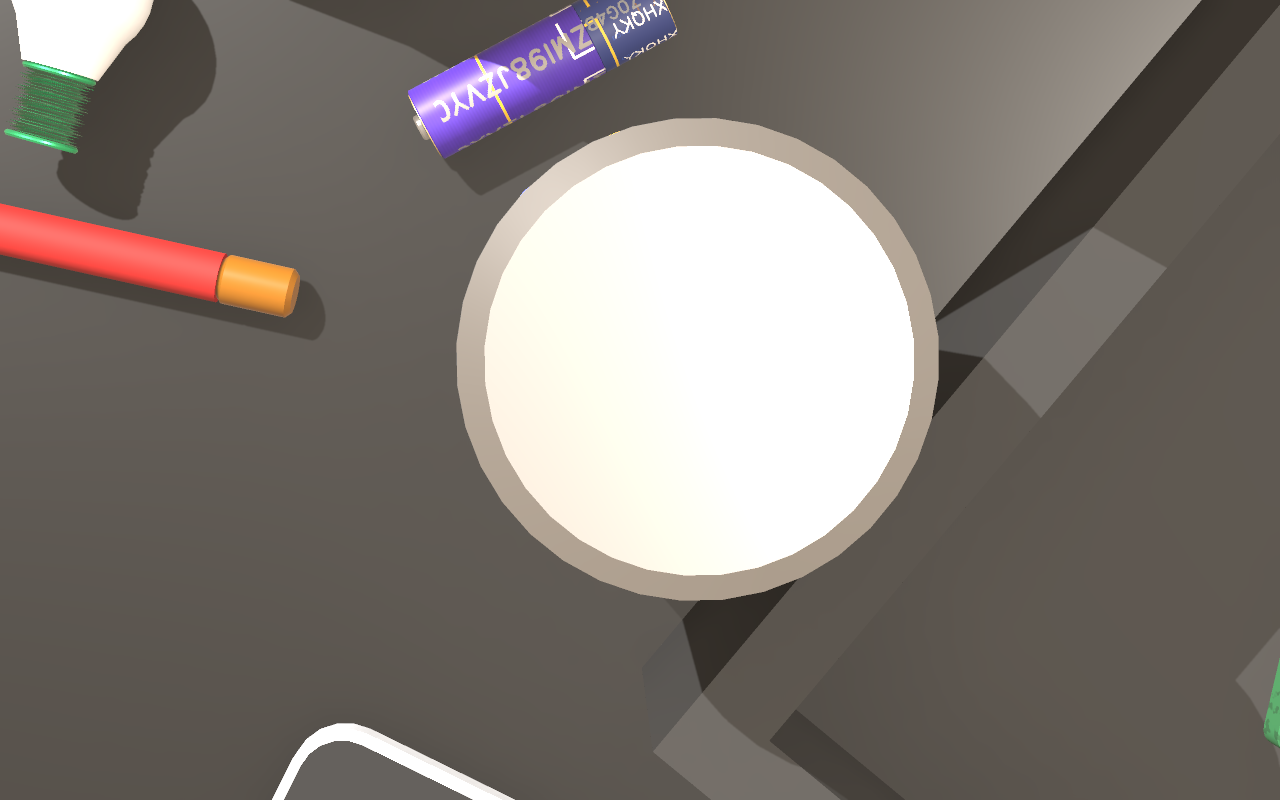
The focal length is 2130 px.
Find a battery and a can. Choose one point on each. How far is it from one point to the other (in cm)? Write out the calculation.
Battery: at (535, 68), depth ≈ 39.1 cm
Can: at (697, 359), depth ≈ 28.6 cm
Offset in the image plane ≈ 6.2 cm
Depth offset = 39.1 - 28.6 = 10.5 cm
Distance = √(offset in the image plane² + depth offset²) = √(6.2² + 10.5²) = 12.2 cm
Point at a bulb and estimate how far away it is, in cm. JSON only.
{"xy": [67, 60], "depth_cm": 38.3}
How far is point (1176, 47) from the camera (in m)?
0.39
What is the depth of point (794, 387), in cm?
28.7
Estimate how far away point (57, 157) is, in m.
0.40
